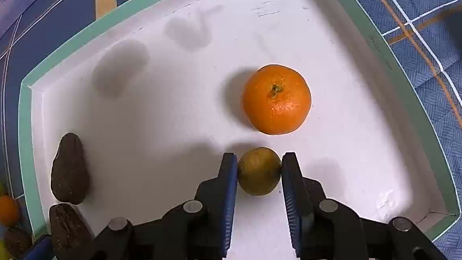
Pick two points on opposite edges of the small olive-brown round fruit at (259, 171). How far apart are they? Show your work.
Physical size ≈ 2.6 cm
Edges: (259, 147), (259, 196)
Size in the image = 196 - 147 = 49 px
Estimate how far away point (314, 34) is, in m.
0.167
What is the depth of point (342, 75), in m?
0.155
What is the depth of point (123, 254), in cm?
5.1
